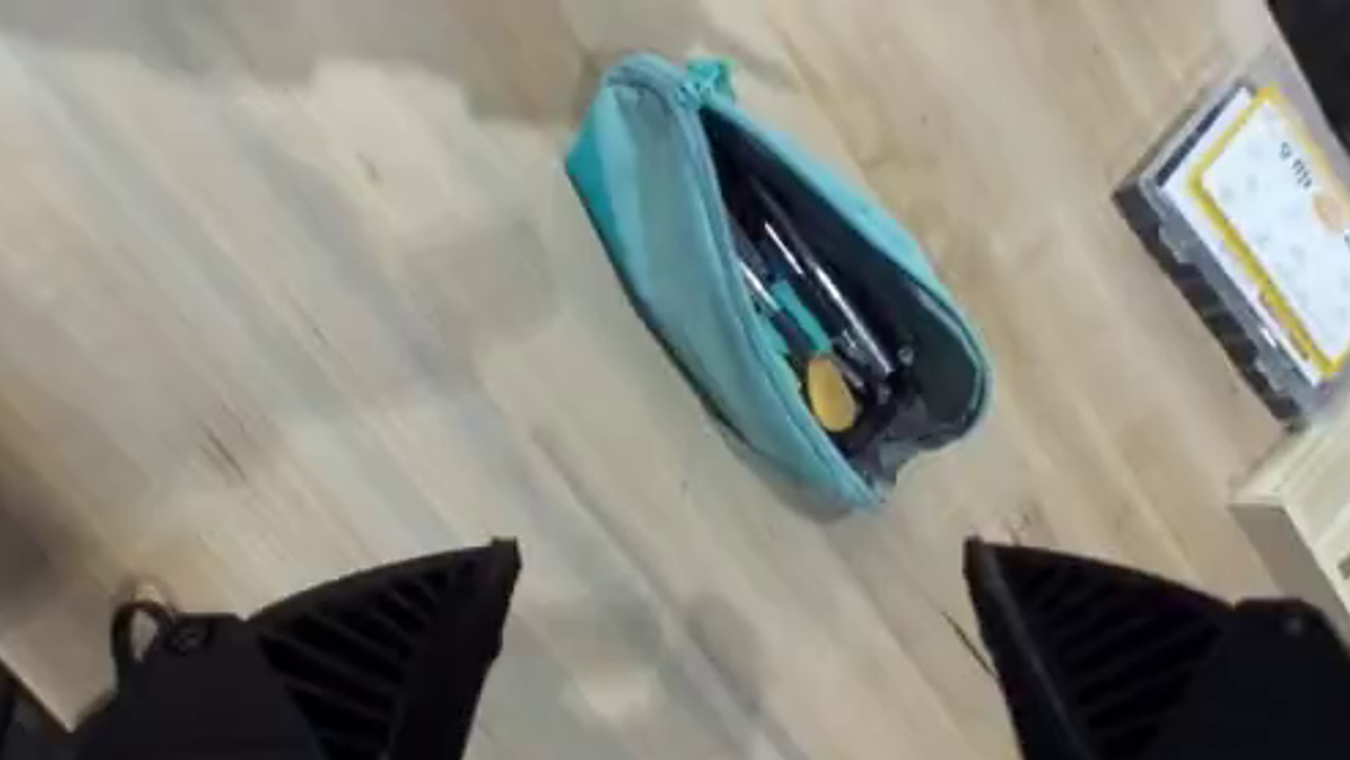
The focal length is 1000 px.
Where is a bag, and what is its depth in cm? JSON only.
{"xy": [670, 146], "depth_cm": 42.3}
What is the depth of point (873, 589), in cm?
54.0
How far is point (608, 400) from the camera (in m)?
0.49
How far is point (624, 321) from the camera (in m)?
0.49
